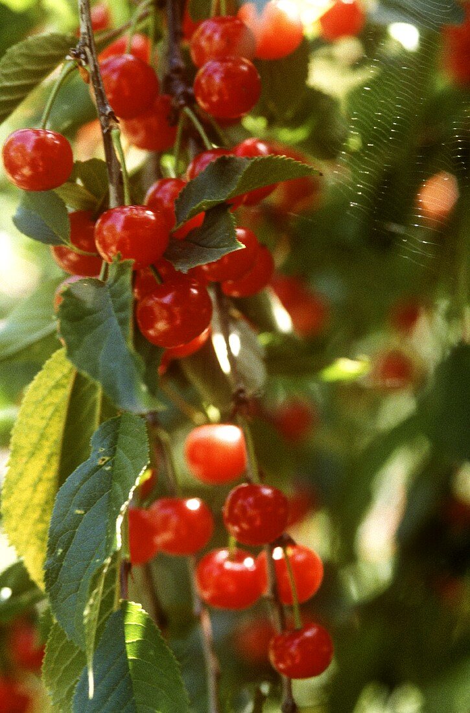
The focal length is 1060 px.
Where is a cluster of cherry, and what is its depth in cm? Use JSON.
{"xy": [238, 562], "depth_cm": 33.7}
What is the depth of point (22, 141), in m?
0.28
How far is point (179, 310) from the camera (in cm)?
26.9
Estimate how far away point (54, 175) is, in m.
0.28
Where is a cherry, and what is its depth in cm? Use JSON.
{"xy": [175, 312], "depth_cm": 26.9}
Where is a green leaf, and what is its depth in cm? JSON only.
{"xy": [92, 518], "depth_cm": 25.4}
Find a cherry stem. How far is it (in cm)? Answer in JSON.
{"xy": [293, 590], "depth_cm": 31.1}
